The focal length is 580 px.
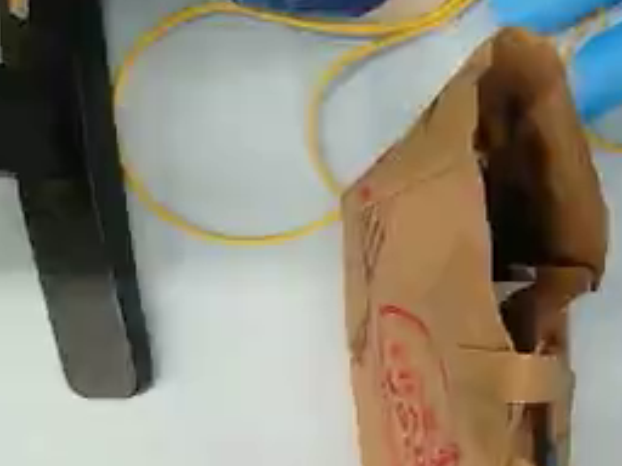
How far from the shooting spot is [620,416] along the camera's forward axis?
47.6cm

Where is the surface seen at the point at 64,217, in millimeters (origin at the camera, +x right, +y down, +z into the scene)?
(-194, -4, 597)

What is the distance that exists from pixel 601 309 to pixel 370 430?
23.8 cm

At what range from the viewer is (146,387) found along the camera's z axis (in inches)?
24.23

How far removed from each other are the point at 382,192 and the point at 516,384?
0.146 meters

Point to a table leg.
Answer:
(83, 236)

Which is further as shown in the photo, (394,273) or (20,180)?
(20,180)

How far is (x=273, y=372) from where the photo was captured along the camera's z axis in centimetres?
58.5

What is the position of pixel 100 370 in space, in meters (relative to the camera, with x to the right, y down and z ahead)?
(-0.184, 0.129, 0.604)

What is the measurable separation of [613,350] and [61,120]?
50.2 cm

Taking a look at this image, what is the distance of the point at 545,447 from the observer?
0.232 meters

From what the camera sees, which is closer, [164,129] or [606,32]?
[606,32]

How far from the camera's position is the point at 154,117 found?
624mm

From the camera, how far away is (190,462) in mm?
610

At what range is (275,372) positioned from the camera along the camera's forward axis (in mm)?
585

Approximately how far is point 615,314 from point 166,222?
1.380 feet

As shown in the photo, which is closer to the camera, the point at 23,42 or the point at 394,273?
the point at 394,273

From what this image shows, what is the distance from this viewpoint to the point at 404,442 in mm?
405
